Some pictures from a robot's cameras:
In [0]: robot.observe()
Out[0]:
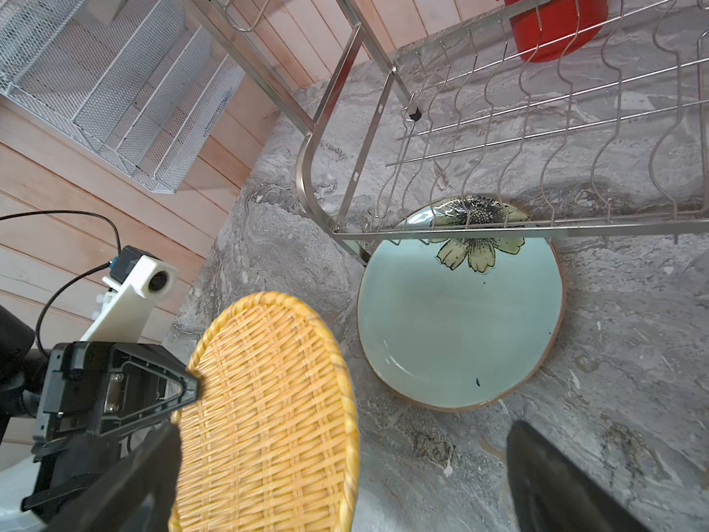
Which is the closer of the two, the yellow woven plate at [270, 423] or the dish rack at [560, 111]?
the yellow woven plate

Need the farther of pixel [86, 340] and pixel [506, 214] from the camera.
pixel [506, 214]

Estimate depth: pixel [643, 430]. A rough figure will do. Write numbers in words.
two hundred twenty-three millimetres

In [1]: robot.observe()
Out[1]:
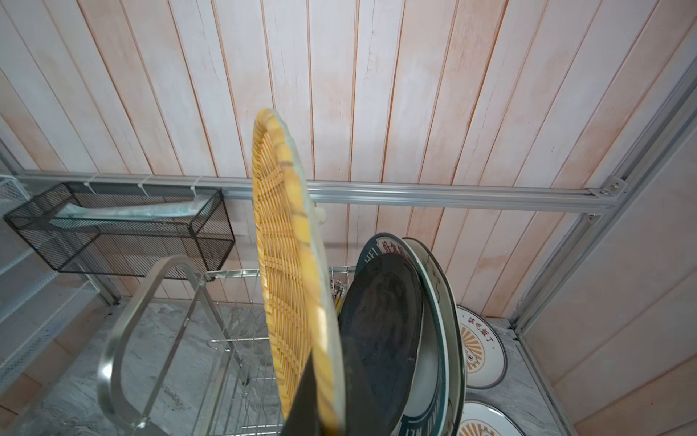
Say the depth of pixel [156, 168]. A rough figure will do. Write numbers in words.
five hundred twenty millimetres

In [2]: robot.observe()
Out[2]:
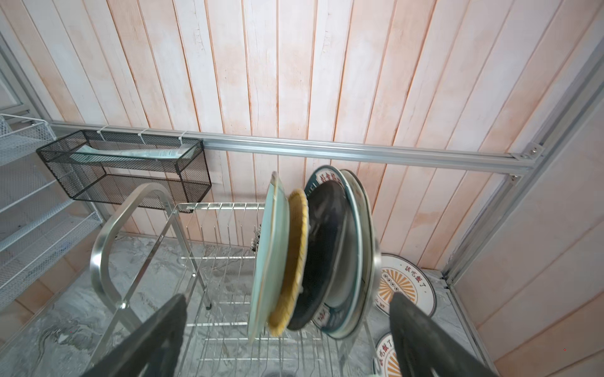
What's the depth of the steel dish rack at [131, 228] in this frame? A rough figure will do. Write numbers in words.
seven hundred eighty-eight millimetres

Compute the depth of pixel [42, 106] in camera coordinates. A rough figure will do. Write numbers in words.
five hundred sixty-two millimetres

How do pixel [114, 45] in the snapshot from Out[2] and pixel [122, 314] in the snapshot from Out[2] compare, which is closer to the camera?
pixel [122, 314] in the snapshot from Out[2]

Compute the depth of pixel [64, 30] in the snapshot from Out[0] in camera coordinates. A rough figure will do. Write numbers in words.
four hundred ninety-six millimetres

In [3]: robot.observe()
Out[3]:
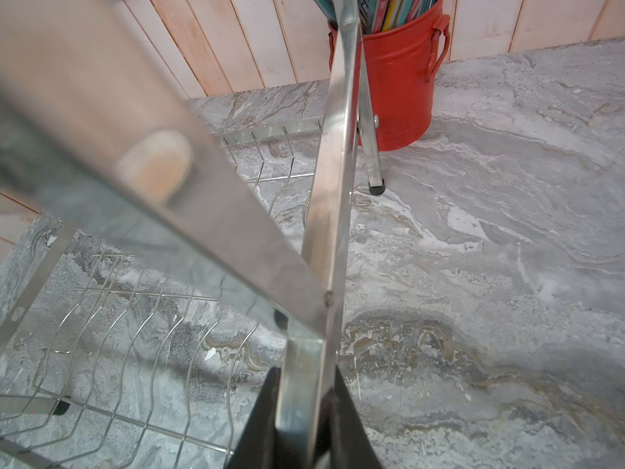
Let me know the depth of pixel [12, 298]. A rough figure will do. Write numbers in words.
three hundred seventy-one millimetres

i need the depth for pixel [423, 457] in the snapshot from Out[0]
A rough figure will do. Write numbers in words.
two hundred ninety-one millimetres

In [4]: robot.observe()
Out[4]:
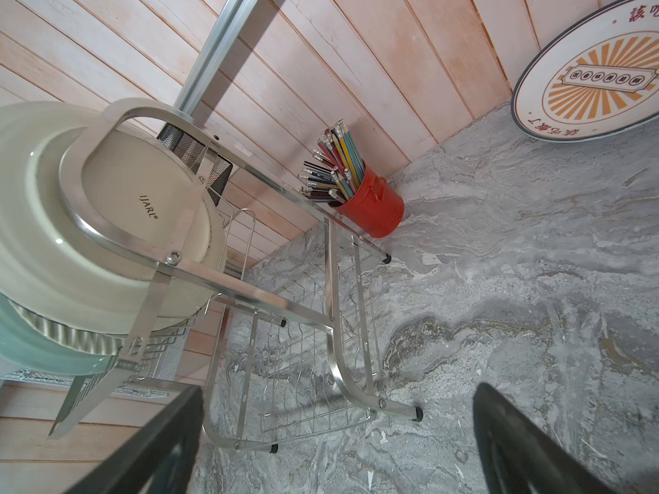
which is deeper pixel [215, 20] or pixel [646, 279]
pixel [215, 20]

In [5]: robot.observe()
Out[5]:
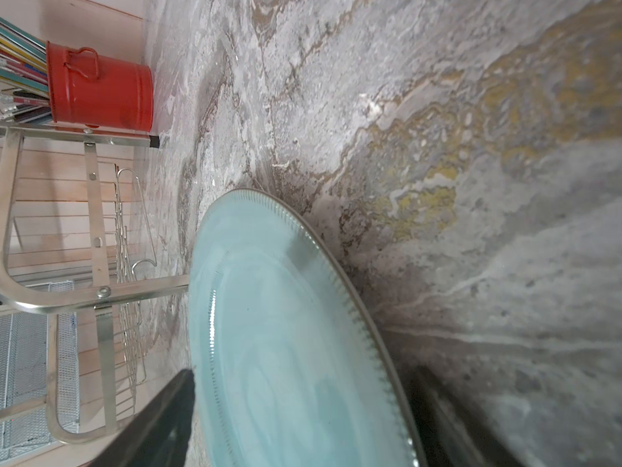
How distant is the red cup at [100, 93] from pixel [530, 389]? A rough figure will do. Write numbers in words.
four hundred eighty-nine millimetres

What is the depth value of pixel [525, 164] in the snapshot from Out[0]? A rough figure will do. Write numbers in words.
three hundred fifty-one millimetres

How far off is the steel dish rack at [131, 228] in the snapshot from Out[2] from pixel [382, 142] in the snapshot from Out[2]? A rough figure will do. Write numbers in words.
eight hundred ninety-four millimetres

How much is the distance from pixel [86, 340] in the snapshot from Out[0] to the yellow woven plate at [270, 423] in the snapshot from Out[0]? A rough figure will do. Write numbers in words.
one hundred seventy-five millimetres

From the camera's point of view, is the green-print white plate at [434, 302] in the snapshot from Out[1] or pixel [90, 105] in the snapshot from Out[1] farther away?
pixel [90, 105] in the snapshot from Out[1]

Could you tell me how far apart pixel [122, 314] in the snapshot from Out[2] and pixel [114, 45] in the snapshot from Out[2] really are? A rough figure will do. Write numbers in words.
five hundred twenty-eight millimetres

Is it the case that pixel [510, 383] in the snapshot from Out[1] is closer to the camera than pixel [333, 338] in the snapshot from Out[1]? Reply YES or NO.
NO

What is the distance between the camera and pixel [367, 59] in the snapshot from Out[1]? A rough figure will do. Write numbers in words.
three hundred ninety millimetres

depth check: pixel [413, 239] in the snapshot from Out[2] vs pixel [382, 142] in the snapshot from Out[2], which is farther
pixel [413, 239] in the snapshot from Out[2]

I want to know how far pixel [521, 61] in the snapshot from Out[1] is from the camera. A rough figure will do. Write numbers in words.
three hundred seventy-one millimetres

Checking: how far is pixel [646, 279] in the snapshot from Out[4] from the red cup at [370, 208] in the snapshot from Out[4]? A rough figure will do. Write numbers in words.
three hundred twenty-nine millimetres

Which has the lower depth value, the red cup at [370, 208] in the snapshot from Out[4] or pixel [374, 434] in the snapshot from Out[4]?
pixel [374, 434] in the snapshot from Out[4]

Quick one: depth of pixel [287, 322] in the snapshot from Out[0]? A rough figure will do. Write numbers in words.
two hundred twenty-three millimetres

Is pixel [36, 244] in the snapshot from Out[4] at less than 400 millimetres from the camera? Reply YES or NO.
YES

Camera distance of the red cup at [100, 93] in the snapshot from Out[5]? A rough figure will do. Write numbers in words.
three hundred sixty-one millimetres

